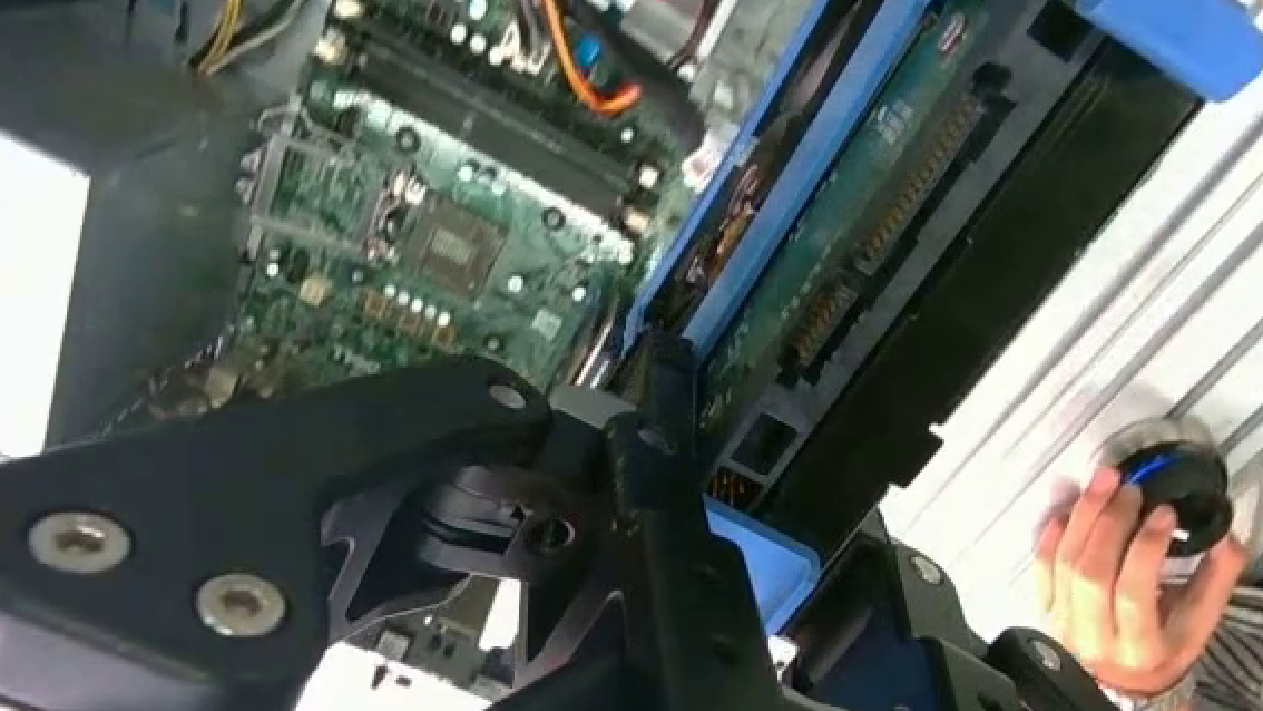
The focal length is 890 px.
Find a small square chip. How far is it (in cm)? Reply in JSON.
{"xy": [457, 246], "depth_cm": 43.4}
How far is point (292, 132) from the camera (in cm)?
39.4
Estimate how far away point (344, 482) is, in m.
0.083
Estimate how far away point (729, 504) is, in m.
0.126
